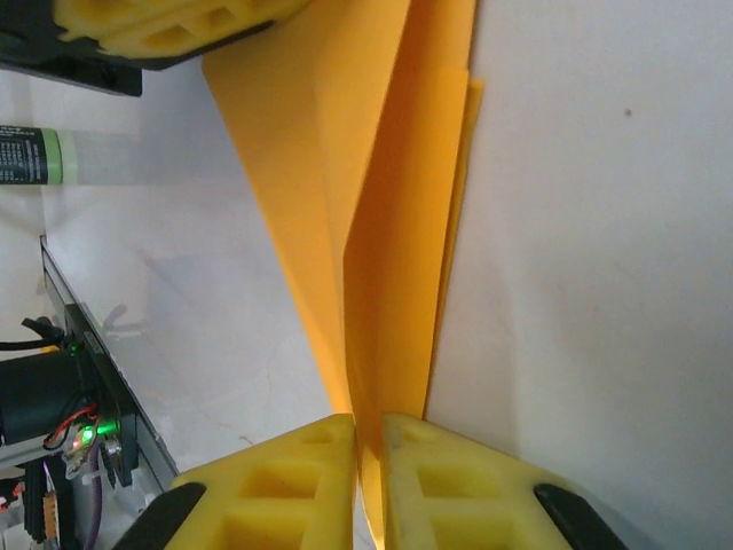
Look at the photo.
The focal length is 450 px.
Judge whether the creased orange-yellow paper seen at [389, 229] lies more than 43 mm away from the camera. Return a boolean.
True
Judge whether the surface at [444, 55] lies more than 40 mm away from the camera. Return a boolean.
True
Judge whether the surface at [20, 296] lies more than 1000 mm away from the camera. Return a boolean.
False
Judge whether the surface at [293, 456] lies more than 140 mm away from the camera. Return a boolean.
False
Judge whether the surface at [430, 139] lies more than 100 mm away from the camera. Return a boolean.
False
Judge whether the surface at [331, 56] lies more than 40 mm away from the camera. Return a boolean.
True
